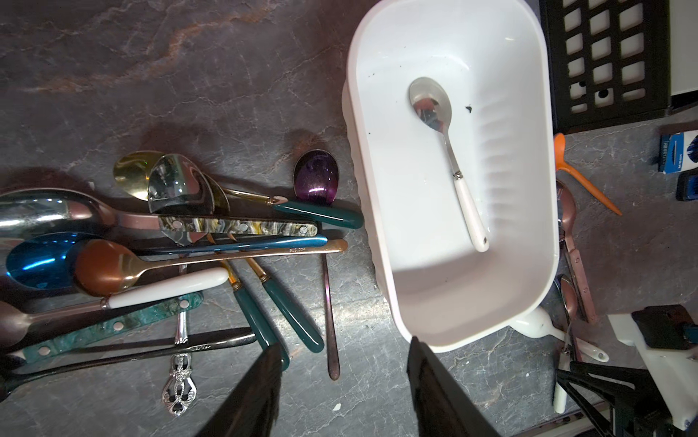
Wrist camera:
Wrist camera view: which way, up or down, to aim the gripper at the spoon seen at column 430, row 102?
Up.

how far from the white storage box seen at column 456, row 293 are the gripper tips right now
(Unit: mm)
200 millimetres.

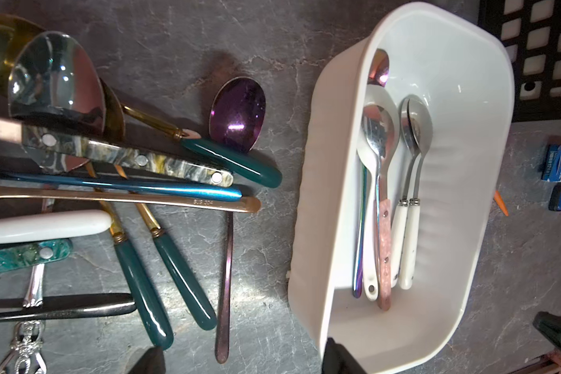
Wrist camera view: which way, up or down, to aim the gripper at the purple spoon seen at column 239, row 106?
Up.

how far from the white storage box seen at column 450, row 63 are the gripper tips right now
(Unit: mm)
266 millimetres.

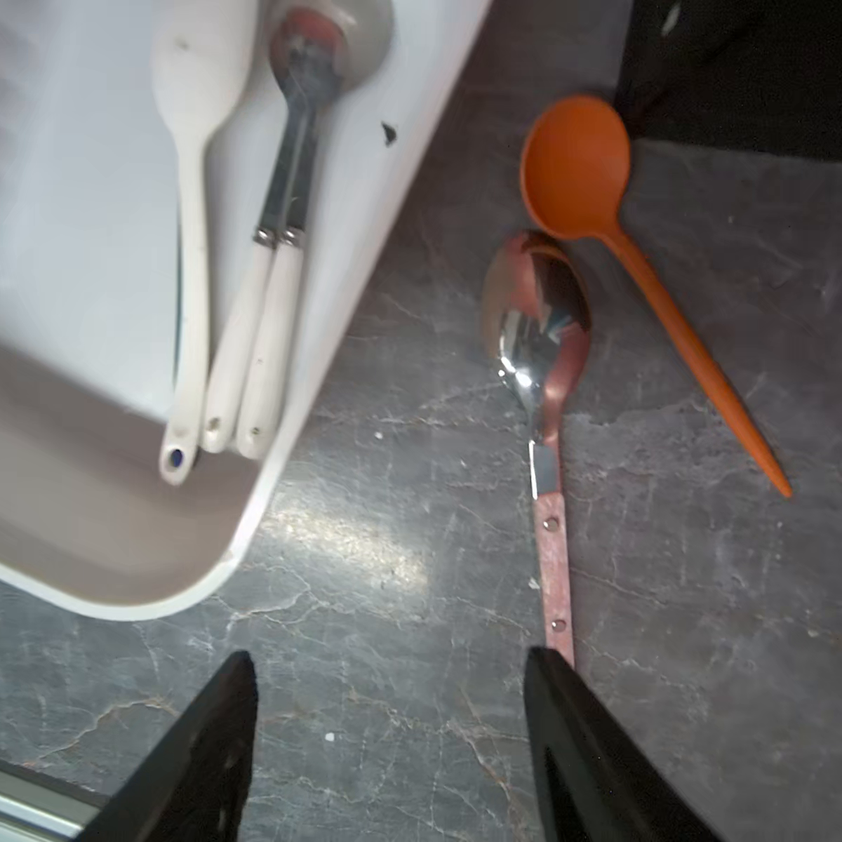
Wrist camera view: which way, up or down, to aim the gripper at the orange spoon seen at column 578, row 153?
Up.

how far from the small spoon seen at column 536, row 311 are the gripper tips right now
(Unit: mm)
140 millimetres.

